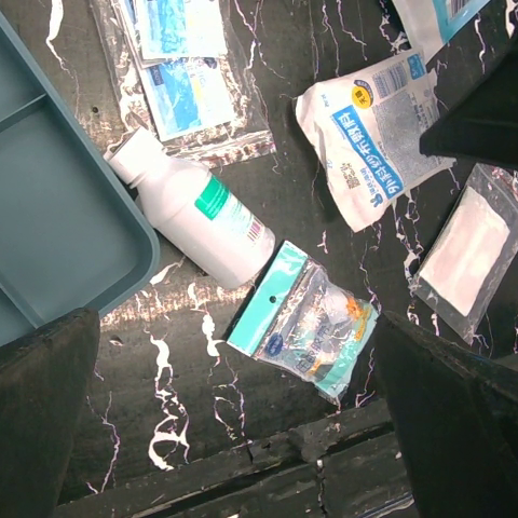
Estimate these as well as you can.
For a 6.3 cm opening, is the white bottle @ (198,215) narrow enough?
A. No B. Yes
B.
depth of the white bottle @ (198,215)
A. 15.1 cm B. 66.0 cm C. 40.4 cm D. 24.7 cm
D.
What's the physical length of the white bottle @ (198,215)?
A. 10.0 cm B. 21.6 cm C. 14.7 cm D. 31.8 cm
A.
